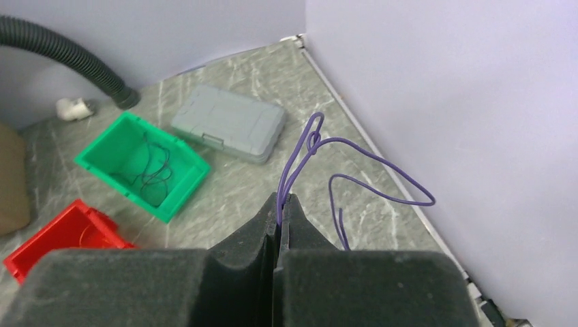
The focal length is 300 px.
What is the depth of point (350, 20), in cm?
53.5
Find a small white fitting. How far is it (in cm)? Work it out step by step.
Position in the image: (73, 109)
Edges: (56, 109), (90, 109)
Apparent size = 90 - 56 = 34 px
True size ≈ 6.7 cm
Depth = focal length × true size / apparent size = 300 × 6.7 / 34 = 59.1 cm
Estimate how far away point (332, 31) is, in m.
0.610
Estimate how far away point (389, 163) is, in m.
0.565
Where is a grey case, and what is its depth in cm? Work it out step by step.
Position in the image: (223, 119)
Edges: (183, 106), (277, 138)
Apparent size = √((277 - 183)² + (138 - 106)²) = 99 px
True size ≈ 19.5 cm
Depth = focal length × true size / apparent size = 300 × 19.5 / 99 = 59.1 cm
